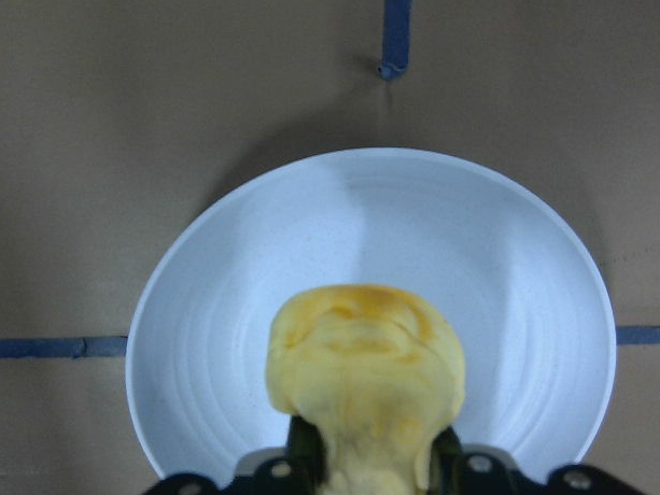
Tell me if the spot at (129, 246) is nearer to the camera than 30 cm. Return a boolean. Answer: True
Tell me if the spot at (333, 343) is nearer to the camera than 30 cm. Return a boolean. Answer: True
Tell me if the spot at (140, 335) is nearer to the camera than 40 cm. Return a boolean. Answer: True
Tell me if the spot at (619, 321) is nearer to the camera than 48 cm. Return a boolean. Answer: True
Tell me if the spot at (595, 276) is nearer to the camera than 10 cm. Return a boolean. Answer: False
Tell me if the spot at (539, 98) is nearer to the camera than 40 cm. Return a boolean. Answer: True
